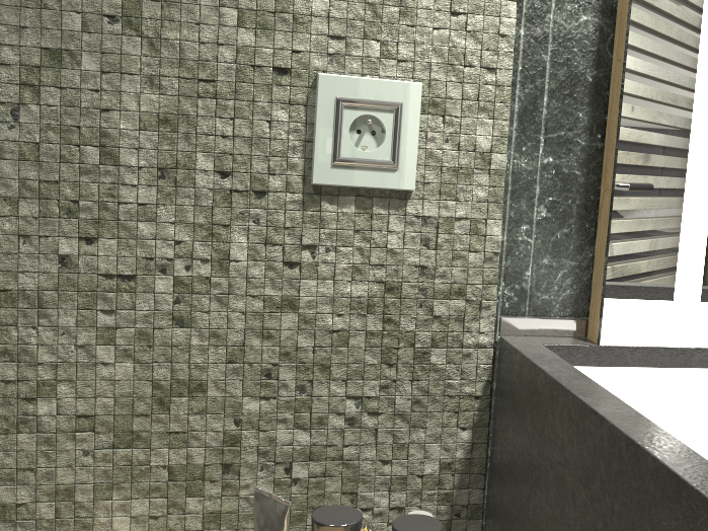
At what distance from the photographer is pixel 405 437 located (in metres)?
1.11

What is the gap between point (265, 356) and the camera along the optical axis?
1.08m

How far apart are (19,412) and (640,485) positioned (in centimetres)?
70

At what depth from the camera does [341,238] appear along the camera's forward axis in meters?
1.07

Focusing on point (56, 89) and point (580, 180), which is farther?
point (580, 180)

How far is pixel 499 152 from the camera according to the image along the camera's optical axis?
3.52 feet

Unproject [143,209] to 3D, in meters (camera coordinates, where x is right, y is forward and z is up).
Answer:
(-0.24, 1.04, 0.06)

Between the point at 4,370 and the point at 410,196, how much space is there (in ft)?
1.63

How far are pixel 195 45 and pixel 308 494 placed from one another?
21.6 inches

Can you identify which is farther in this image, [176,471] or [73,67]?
[176,471]

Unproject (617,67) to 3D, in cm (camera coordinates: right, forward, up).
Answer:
(32, 106, 24)

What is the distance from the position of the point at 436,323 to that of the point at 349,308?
0.36 ft

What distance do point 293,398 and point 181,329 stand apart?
15cm

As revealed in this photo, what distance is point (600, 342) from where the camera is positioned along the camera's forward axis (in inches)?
42.5

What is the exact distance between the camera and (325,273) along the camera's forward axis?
1.07m

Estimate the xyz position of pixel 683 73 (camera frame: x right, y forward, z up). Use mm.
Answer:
(403, 1043, 236)

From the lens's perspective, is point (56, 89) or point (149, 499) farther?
point (149, 499)

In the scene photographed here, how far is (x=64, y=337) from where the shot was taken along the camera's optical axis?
105cm

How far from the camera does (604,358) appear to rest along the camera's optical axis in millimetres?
1082

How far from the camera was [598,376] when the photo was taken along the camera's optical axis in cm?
103

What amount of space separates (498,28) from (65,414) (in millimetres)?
678
